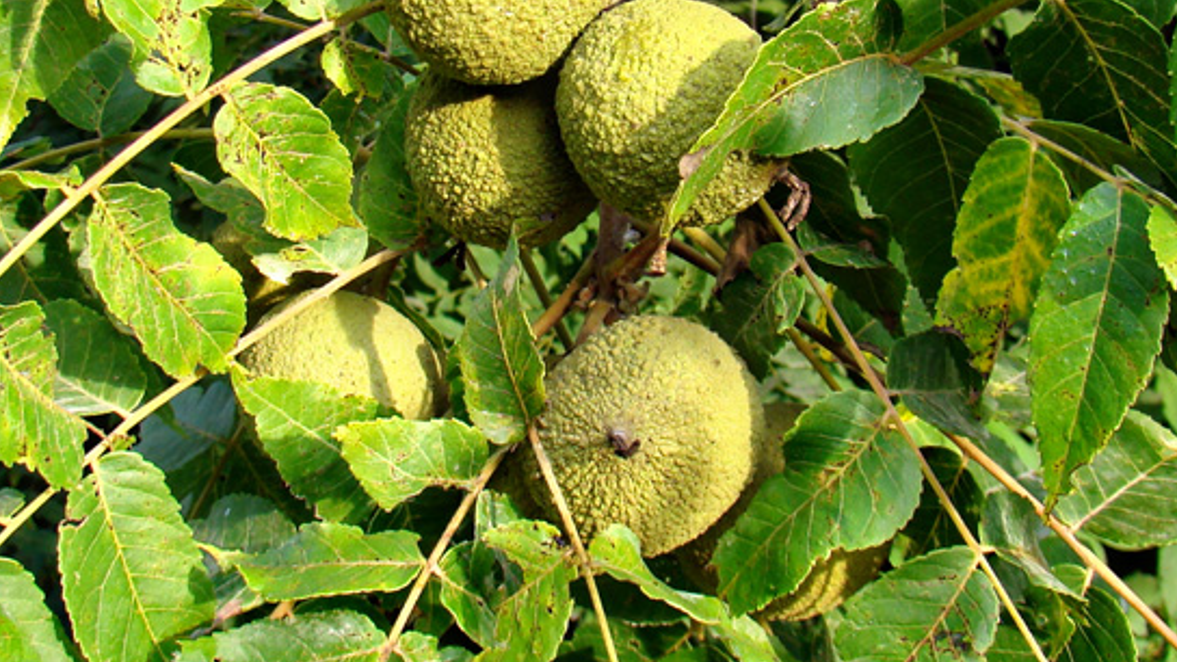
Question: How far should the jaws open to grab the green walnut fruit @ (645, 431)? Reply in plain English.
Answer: My estimate is 4.7 centimeters.

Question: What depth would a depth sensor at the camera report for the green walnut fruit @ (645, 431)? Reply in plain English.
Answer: It's roughly 36.1 centimeters from the lens.

